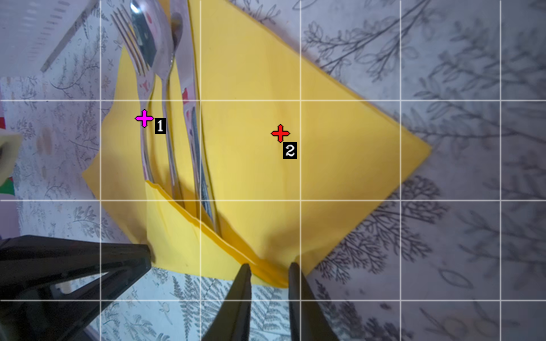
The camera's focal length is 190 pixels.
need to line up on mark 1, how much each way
You'd go 0.09 m left and 0.05 m up.
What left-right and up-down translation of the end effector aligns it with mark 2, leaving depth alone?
Move the gripper 0.01 m right and 0.06 m up.
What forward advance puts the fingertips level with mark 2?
Close to 0.03 m.
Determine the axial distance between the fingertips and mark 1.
0.08 m ahead.
